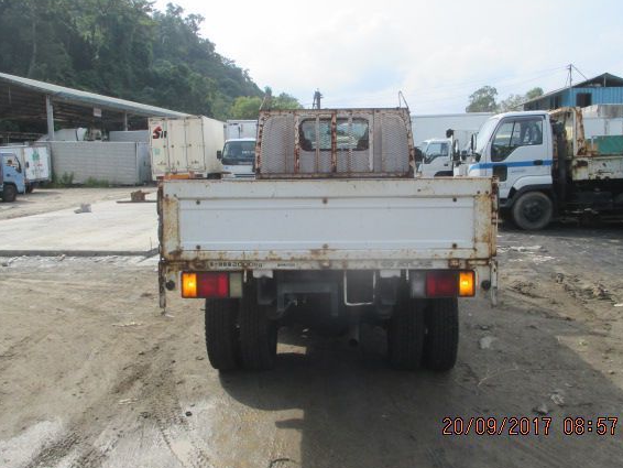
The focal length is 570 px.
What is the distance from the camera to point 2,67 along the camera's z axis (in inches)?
1892

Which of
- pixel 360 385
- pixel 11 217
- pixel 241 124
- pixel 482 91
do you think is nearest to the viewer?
pixel 360 385

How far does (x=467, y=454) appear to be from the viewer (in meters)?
3.36

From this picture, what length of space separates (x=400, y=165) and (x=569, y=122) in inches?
303

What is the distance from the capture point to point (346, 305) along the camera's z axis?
3961 millimetres

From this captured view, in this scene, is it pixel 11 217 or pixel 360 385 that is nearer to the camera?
pixel 360 385

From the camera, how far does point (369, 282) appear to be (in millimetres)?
3784

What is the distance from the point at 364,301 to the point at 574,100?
35071 millimetres

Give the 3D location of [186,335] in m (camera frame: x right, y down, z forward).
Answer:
(-1.27, 1.03, 5.76)

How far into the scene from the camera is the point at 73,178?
1302 inches

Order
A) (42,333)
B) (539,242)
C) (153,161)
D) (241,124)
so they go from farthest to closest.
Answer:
(241,124), (153,161), (539,242), (42,333)

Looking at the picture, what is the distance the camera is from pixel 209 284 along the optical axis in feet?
12.2

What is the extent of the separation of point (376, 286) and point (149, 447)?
1.77 m

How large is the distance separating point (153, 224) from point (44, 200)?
12.4 m

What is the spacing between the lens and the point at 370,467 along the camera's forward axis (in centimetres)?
320

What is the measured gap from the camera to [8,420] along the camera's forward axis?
13.0ft

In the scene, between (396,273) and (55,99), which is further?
(55,99)

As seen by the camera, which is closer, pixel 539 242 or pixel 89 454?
pixel 89 454

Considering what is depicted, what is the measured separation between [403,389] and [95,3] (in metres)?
68.8

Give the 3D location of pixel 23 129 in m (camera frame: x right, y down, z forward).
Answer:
(-23.24, -8.44, 45.82)

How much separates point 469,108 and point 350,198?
7392cm

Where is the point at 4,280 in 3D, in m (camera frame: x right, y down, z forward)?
(-4.65, 0.70, 8.59)

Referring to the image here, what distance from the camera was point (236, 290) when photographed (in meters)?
3.73
